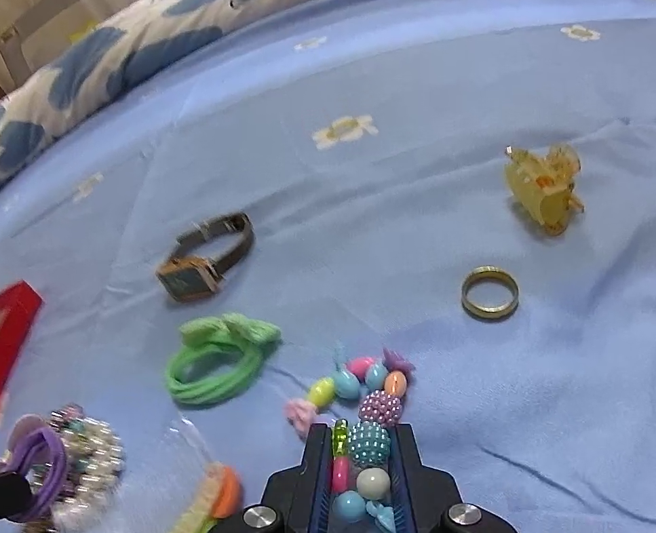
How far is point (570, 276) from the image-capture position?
153 millimetres

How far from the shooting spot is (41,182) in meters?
0.602

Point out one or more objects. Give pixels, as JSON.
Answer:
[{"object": "colourful bead bracelet", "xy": [367, 440]}, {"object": "gold ring", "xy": [490, 291]}]

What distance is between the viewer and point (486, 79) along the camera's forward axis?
306mm

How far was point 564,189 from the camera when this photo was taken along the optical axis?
0.537 ft

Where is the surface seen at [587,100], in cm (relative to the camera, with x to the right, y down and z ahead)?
(18.4, -13.1, 24.7)

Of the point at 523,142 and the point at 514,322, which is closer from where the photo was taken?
the point at 514,322

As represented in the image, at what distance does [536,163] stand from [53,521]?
286 millimetres

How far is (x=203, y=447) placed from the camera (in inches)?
6.00

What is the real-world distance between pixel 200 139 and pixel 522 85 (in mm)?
298

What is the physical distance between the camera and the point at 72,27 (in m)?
1.264

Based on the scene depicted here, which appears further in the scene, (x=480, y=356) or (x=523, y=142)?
(x=523, y=142)

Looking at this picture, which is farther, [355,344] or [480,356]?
[355,344]

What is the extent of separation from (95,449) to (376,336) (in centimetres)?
13.8

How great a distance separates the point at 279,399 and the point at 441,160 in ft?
0.544

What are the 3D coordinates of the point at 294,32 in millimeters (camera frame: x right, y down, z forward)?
(-61, -397, 626)

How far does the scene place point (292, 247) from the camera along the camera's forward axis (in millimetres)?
226

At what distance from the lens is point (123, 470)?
0.512 feet
